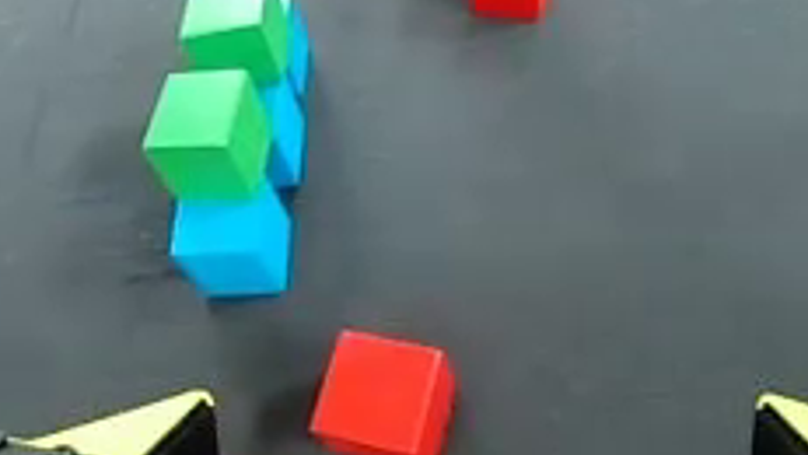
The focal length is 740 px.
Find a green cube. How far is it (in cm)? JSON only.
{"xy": [211, 124], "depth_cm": 21.0}
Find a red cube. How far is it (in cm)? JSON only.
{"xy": [390, 393], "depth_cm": 18.7}
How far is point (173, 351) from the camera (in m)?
0.228
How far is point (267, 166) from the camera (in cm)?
25.4
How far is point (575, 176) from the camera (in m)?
0.259
